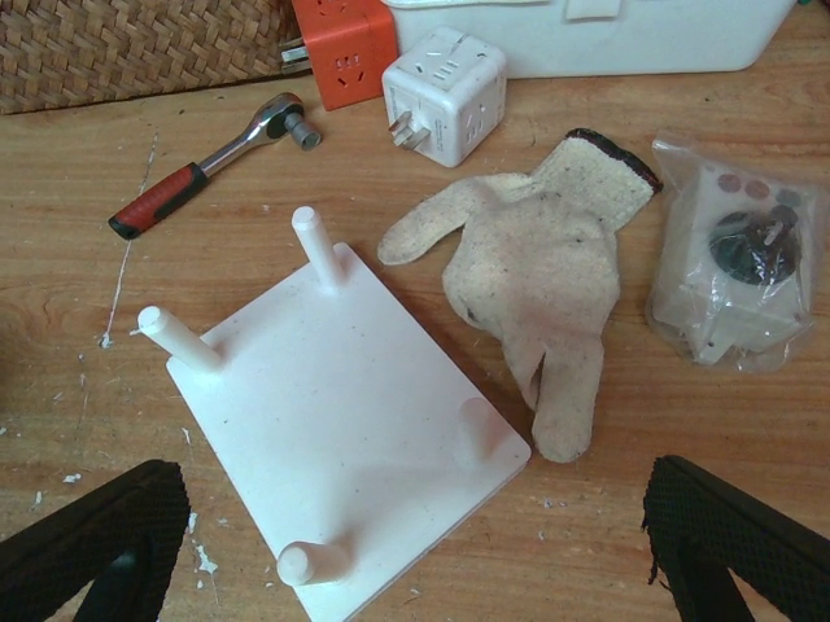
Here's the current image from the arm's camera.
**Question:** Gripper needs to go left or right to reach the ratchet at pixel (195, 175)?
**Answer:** left

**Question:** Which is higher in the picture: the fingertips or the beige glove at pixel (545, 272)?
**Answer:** The beige glove at pixel (545, 272).

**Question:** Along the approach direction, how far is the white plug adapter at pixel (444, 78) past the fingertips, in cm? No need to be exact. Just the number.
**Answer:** 25

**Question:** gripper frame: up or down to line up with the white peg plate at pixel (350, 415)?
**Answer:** down

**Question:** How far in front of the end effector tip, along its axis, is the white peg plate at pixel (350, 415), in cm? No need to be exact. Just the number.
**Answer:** 13

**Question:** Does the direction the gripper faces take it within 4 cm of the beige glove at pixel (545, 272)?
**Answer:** Nope.

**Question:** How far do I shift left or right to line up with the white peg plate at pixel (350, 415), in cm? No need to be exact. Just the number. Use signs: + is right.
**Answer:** -3

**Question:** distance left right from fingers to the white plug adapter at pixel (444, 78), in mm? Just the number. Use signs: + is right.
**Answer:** 14

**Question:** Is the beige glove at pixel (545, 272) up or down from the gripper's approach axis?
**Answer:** down

